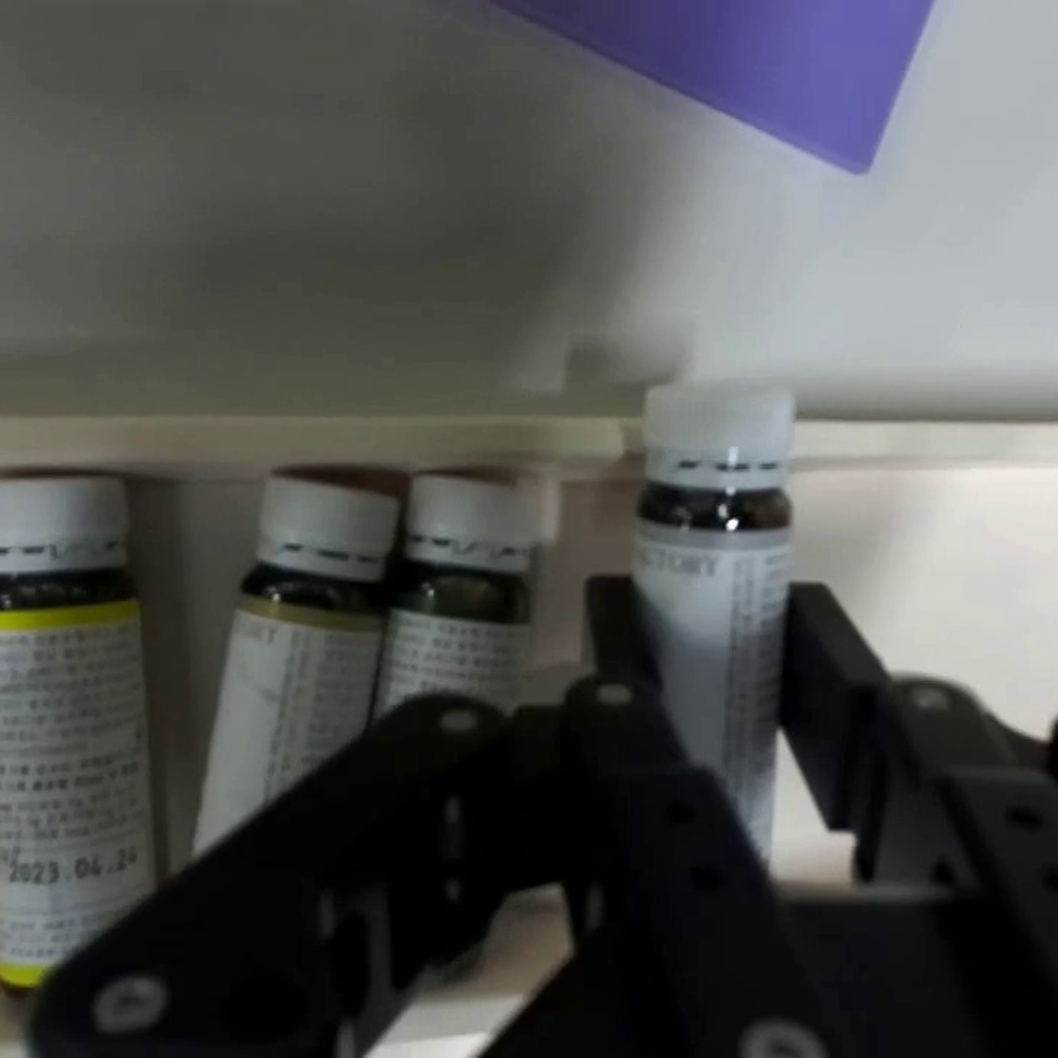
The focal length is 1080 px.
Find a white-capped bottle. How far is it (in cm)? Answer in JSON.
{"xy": [714, 572], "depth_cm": 15.2}
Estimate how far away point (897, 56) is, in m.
0.206
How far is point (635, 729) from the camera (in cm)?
12.0
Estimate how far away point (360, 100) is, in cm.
18.8
